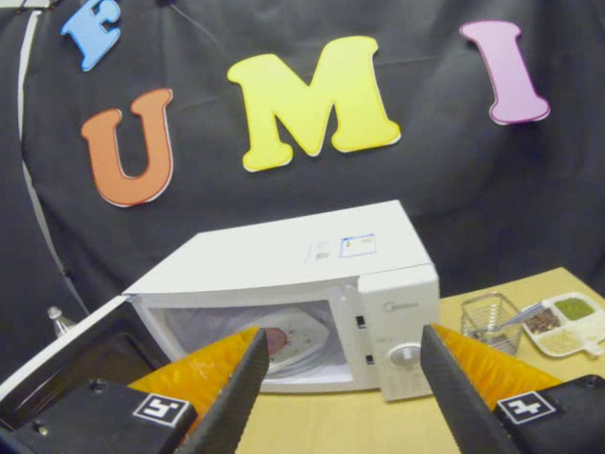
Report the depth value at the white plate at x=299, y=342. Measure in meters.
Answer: 0.491 meters.
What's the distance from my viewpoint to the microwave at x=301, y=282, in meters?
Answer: 0.330 meters.
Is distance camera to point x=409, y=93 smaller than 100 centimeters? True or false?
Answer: True.
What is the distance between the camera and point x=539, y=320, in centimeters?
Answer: 39.6 centimeters.
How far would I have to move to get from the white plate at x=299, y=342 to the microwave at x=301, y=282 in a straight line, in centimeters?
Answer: 22.3 centimeters.
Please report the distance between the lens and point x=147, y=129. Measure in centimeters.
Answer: 61.4 centimeters.
